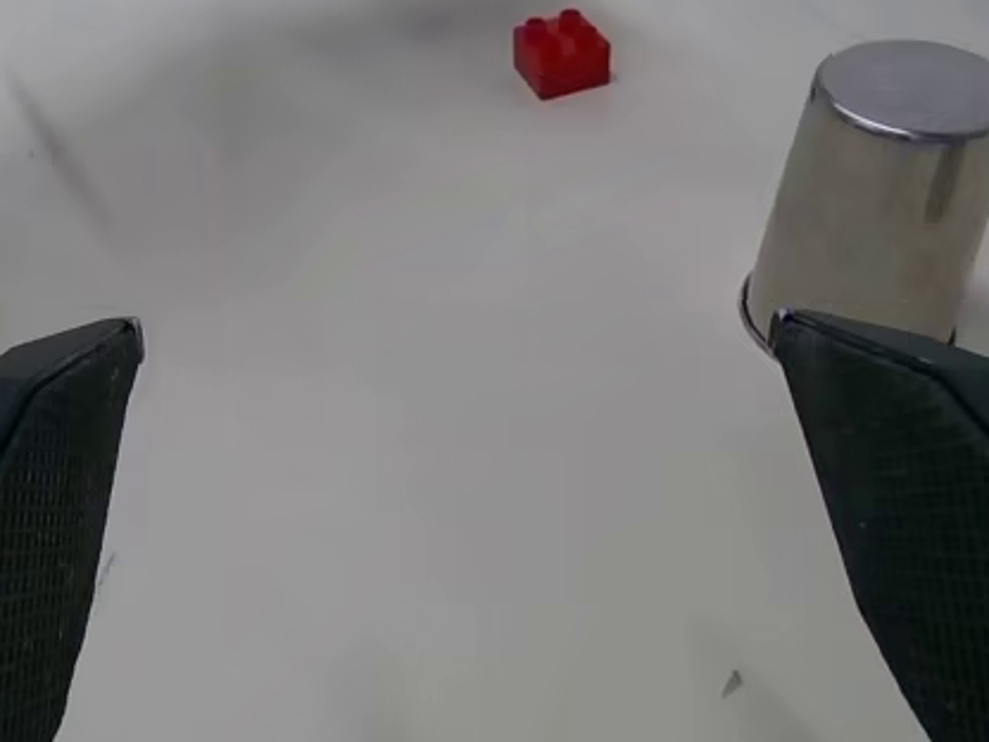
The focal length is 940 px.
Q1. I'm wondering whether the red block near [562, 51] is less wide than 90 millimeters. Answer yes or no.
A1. Yes

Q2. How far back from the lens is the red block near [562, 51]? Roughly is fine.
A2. 375 millimeters

